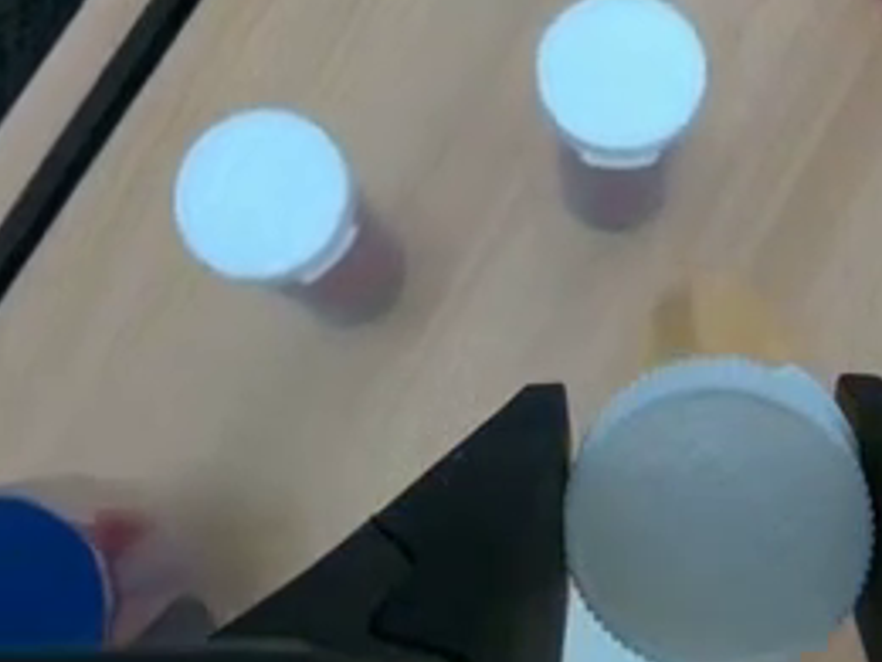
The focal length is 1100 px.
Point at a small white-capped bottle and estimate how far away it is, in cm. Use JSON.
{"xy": [279, 229], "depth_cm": 16.2}
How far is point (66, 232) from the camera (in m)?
0.223
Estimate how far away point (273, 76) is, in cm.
23.2
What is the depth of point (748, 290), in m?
0.224
